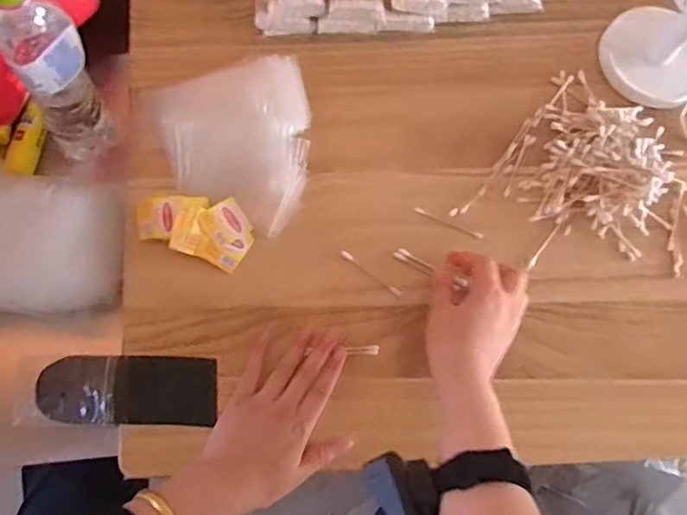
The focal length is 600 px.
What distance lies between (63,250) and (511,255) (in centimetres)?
44.0

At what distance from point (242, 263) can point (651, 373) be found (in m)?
0.400

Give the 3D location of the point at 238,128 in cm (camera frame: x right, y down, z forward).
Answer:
(-10.2, -12.5, 58.7)

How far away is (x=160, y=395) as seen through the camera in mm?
529

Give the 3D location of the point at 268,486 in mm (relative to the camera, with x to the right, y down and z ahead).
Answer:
(-62, 188, 479)

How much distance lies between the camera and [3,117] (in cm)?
57.9

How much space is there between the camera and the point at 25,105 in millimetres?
605

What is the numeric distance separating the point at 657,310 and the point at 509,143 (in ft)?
0.709

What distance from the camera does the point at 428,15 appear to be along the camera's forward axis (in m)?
0.640

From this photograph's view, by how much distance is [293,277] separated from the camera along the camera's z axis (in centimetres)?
57.9

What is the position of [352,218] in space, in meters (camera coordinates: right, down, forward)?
(0.007, -0.038, 0.605)

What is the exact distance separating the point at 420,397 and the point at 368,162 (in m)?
0.239

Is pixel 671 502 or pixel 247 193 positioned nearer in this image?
pixel 247 193

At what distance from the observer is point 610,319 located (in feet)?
1.992

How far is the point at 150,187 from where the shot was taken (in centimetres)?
57.9

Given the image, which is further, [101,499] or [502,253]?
[502,253]

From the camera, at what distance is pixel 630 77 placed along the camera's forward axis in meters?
0.681

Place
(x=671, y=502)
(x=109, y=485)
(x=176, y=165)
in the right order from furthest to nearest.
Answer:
(x=671, y=502)
(x=176, y=165)
(x=109, y=485)

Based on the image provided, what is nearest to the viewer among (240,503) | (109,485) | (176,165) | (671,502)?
(240,503)

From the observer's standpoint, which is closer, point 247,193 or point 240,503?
point 240,503

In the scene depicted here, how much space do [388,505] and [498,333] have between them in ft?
0.586

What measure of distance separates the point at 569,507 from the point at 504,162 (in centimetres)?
62.9

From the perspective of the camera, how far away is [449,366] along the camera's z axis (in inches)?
19.21
